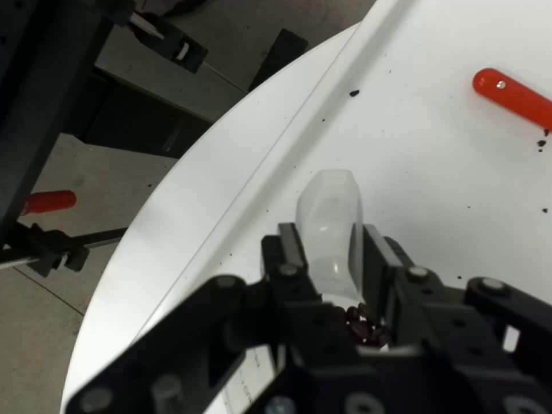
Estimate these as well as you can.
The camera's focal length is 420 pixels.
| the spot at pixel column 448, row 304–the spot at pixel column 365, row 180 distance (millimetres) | 213 |
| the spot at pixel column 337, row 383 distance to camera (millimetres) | 77 |
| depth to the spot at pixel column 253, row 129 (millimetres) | 335 |
